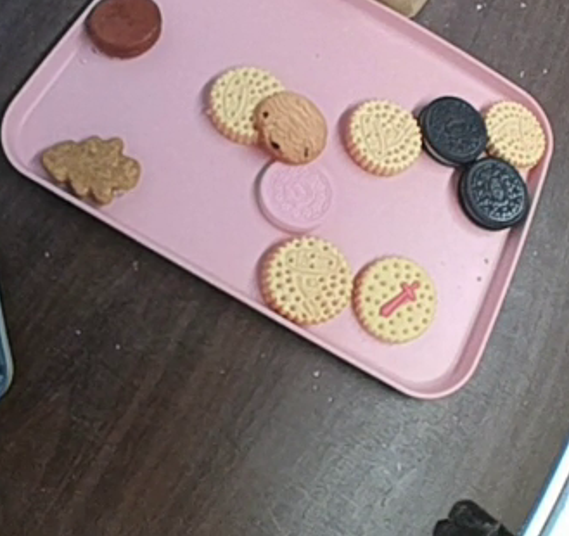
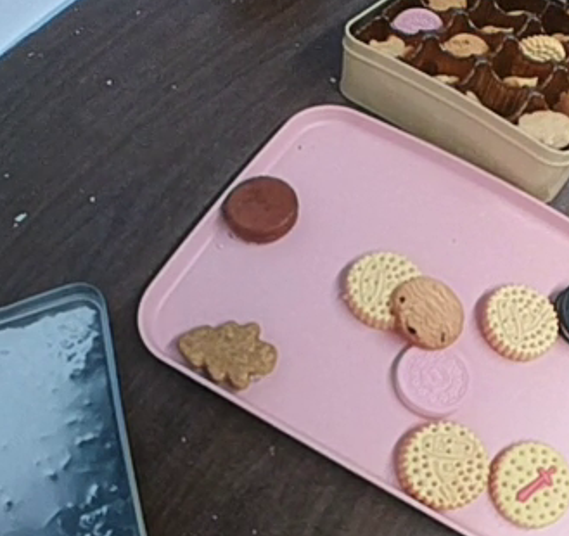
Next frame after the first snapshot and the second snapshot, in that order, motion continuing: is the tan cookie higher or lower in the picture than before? Lower.
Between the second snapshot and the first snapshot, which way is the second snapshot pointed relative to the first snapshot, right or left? Left.
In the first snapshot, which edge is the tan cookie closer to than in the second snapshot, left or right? Left.
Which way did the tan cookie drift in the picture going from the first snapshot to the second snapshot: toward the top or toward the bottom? Toward the bottom.
